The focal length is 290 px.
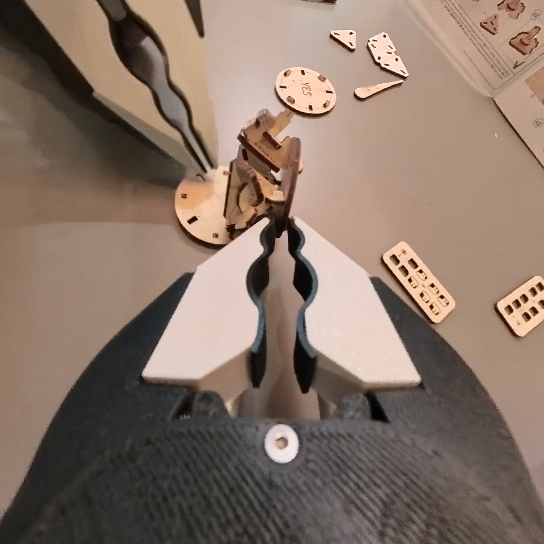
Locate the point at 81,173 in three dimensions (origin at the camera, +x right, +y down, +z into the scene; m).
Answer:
(-0.114, -0.061, 0.172)

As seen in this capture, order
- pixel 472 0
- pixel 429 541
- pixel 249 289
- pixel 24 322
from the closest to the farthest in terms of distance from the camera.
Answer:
pixel 429 541 → pixel 249 289 → pixel 24 322 → pixel 472 0

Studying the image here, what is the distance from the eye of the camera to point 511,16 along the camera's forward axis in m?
0.242

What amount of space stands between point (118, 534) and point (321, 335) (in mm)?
50

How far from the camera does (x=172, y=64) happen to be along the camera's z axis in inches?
5.35

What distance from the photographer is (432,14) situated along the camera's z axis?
0.939 ft

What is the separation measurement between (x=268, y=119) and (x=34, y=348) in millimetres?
153

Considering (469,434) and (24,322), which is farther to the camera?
(24,322)

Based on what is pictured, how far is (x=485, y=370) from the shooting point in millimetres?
179

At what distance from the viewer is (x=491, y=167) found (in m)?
0.240

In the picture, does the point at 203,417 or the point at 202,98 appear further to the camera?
the point at 202,98

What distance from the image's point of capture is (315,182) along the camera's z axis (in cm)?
20.1

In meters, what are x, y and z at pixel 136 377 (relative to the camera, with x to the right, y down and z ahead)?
(-0.030, 0.023, 0.068)

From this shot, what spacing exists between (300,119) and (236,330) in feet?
0.651

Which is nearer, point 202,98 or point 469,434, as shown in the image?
point 469,434

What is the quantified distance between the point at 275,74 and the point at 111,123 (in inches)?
5.33

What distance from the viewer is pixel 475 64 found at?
27.2 centimetres

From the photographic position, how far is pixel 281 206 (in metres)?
0.131

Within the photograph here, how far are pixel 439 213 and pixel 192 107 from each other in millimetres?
189

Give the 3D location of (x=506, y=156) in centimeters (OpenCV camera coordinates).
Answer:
(21.8, -10.8, 24.8)

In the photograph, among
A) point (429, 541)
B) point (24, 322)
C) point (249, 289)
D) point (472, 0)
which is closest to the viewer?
point (429, 541)

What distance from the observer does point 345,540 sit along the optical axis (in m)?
0.043

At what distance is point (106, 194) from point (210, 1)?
0.217 meters
